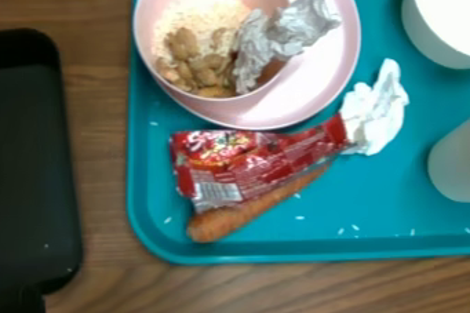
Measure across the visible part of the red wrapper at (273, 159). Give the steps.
True size ≈ 12.1 cm
Endpoints: (177, 173), (339, 150)
Size in the image = sqrt((339 - 177)^2 + (173 - 150)^2) = 164 px
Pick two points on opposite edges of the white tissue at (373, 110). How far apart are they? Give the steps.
True size ≈ 5.0 cm
Endpoints: (354, 89), (394, 135)
Size in the image = sqrt((394 - 354)^2 + (135 - 89)^2) = 61 px
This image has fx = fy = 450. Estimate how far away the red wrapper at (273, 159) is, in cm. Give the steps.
Distance from the camera = focal length * true size / size in the image = 450 * 12.1 / 164 = 33.2 cm
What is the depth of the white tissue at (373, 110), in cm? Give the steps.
Distance from the camera = focal length * true size / size in the image = 450 * 5.0 / 61 = 36.9 cm
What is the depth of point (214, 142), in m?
0.34
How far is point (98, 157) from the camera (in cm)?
34.3
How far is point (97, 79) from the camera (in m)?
0.36
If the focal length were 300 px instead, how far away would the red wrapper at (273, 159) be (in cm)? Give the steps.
Distance from the camera = focal length * true size / size in the image = 300 * 12.1 / 164 = 22.1 cm
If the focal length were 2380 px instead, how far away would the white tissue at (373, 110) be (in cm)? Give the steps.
Distance from the camera = focal length * true size / size in the image = 2380 * 5.0 / 61 = 195.1 cm
